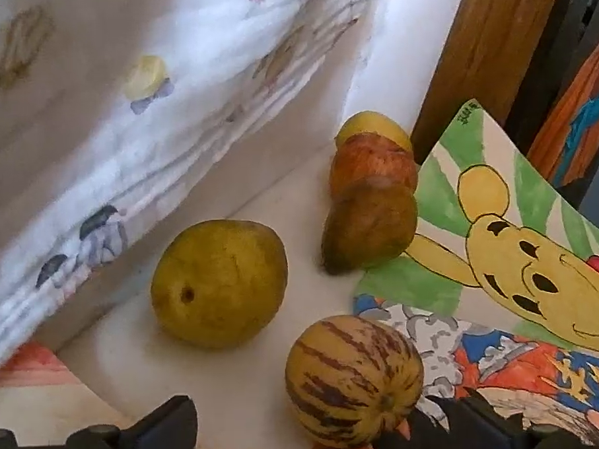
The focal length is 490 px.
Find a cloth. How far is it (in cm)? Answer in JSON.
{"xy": [39, 27], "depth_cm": 8.1}
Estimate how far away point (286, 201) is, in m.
0.332
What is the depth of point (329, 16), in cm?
22.2
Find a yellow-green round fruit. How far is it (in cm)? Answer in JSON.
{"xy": [218, 283], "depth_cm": 18.6}
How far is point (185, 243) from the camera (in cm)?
19.4
